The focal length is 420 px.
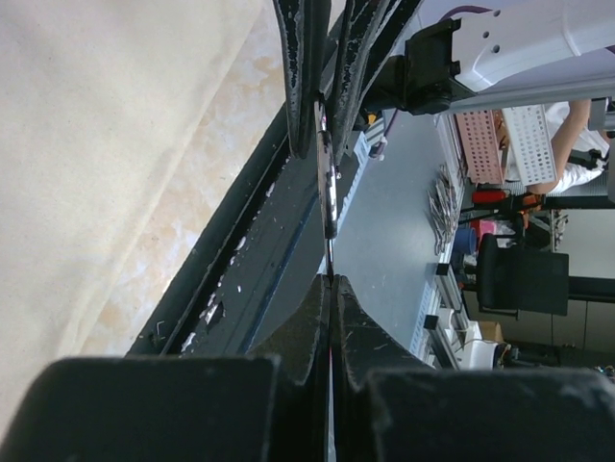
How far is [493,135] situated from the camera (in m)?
1.00

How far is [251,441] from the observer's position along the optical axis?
0.03 m

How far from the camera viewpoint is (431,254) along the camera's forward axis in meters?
0.84

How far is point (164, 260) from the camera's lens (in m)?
0.30

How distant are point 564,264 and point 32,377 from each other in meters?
3.65

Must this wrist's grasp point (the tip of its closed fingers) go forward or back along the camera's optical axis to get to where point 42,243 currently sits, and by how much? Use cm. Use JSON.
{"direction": "forward", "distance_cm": 8.1}

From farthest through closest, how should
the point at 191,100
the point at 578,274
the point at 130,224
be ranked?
1. the point at 578,274
2. the point at 191,100
3. the point at 130,224

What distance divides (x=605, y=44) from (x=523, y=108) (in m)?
0.68

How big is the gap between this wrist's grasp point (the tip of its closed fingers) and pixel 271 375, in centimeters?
11.6

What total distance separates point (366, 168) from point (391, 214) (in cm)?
10.9

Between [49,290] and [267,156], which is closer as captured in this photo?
[49,290]

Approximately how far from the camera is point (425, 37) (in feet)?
1.47

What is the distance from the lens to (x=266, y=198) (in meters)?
0.40

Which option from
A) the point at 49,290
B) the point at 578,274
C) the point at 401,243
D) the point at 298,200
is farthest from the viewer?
the point at 578,274

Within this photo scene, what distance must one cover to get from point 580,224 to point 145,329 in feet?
17.15

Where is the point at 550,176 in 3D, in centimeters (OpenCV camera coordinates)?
(61.9, -13.9, 101.9)

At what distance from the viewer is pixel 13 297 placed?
0.718 ft

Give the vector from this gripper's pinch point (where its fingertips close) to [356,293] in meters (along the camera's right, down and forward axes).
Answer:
(0.056, 0.063, 0.400)

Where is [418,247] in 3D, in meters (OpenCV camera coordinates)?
(0.209, 0.032, 0.770)

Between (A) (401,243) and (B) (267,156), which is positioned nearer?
(B) (267,156)

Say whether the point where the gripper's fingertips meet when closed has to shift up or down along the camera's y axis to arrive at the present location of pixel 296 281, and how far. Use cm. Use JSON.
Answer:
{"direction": "down", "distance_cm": 3.2}

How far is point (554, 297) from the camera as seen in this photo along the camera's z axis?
121.72 inches

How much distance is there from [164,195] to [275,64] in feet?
0.61

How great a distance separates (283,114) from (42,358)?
0.962ft

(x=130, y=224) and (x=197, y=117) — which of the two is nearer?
(x=130, y=224)

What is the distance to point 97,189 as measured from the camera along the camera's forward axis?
0.26 metres

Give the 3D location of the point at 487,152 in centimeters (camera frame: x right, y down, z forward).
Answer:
(46.7, -20.3, 104.8)
